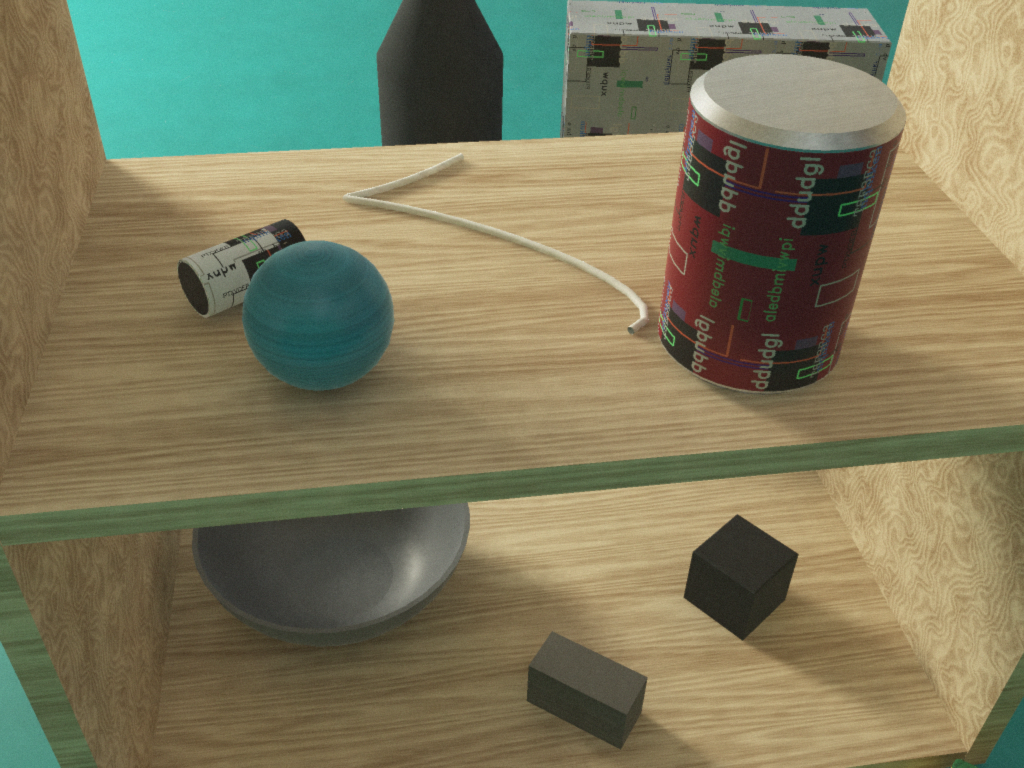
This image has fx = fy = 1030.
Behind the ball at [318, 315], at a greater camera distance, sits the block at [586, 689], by 0.177 m.
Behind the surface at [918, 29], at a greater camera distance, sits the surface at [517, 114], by 0.638 m.
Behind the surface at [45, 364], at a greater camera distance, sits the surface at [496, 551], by 0.246 m.
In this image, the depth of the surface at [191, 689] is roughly 0.570 m.
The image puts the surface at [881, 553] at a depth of 0.630 m.
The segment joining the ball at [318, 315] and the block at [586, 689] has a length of 0.277 m.
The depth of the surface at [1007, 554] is 0.502 m.
